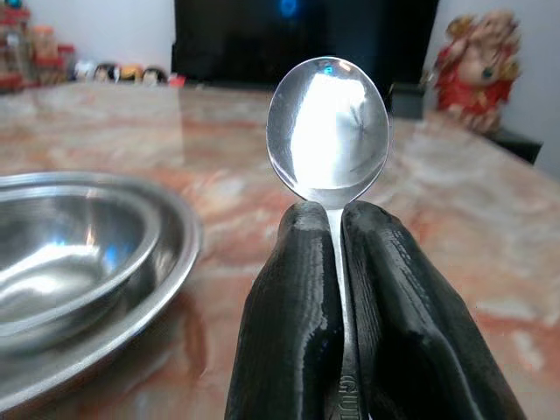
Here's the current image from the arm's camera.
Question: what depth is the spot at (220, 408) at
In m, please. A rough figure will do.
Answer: 0.15

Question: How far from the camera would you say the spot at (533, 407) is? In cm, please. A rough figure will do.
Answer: 16

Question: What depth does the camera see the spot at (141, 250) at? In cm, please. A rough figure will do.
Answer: 16

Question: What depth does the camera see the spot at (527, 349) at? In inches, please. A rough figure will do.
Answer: 8

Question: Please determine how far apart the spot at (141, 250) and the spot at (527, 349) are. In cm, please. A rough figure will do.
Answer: 21

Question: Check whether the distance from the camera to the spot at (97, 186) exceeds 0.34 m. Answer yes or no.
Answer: no

